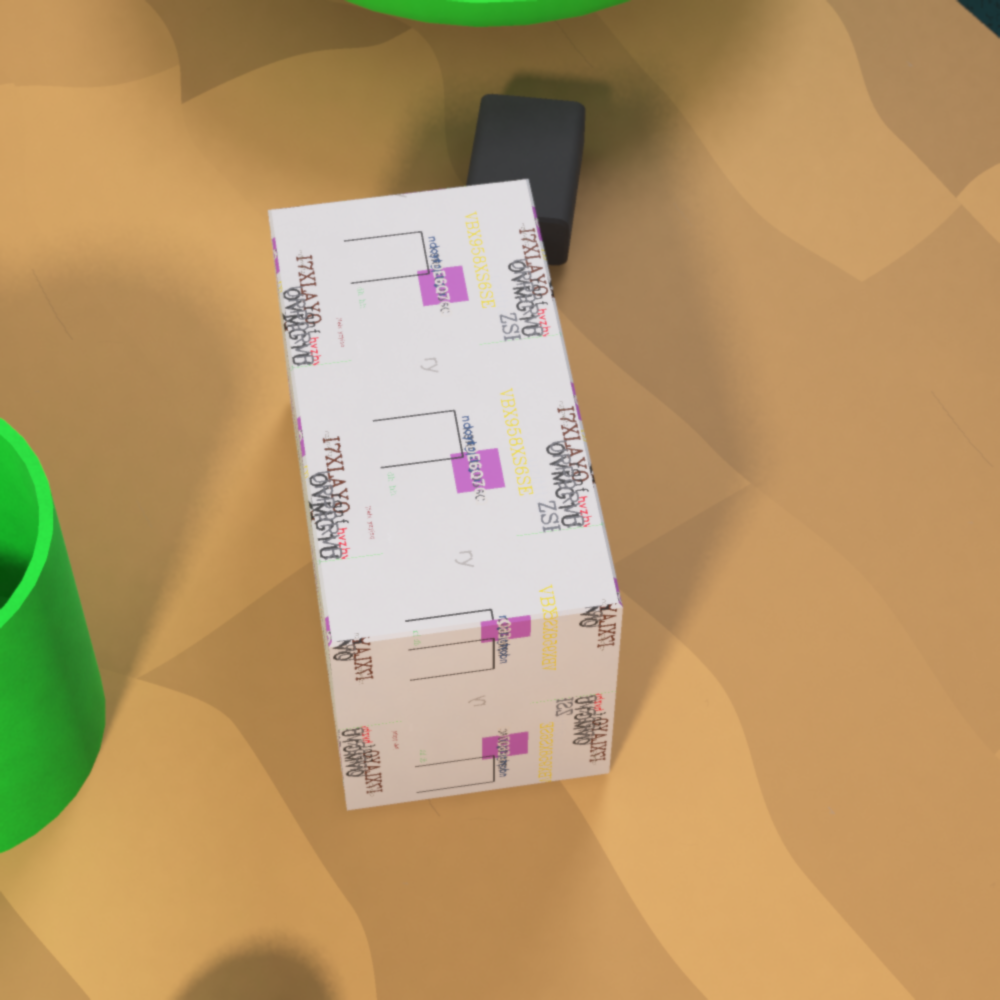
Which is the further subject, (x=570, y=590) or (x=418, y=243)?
(x=418, y=243)

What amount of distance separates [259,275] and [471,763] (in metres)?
0.170

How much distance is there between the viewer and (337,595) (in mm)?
517

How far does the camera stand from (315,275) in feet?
1.858

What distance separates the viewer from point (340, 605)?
516 millimetres

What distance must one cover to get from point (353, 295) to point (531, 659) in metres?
0.098

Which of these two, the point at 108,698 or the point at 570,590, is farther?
the point at 108,698

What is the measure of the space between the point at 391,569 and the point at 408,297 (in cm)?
7.5

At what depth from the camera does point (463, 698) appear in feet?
1.765

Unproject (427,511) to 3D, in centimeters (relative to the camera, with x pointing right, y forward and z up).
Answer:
(-1.6, 52.9, -0.2)

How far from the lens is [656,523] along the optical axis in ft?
2.034

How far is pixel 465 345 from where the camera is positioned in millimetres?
555

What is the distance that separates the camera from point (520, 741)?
1.833ft

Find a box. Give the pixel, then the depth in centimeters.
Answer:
[446, 495], 53.2 centimeters

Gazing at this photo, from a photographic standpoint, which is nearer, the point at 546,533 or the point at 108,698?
the point at 546,533

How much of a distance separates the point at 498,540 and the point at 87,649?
0.345 ft

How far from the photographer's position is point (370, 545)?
524 millimetres

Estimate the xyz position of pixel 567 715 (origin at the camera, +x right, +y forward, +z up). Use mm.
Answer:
(15, 552, -49)
